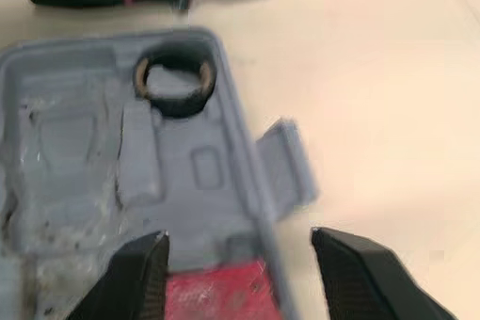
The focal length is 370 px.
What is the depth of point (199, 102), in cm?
19.2
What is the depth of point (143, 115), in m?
0.18
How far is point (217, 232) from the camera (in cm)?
16.7
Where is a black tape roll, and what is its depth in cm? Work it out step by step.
Location: (187, 56)
Endpoints: (134, 80), (216, 80)
Size in pixels = 216 - 134 = 82 px
Physical size: about 4.3 cm
Distance from the camera = focal length * physical size / size in pixels = 370 * 4.3 / 82 = 19.4 cm
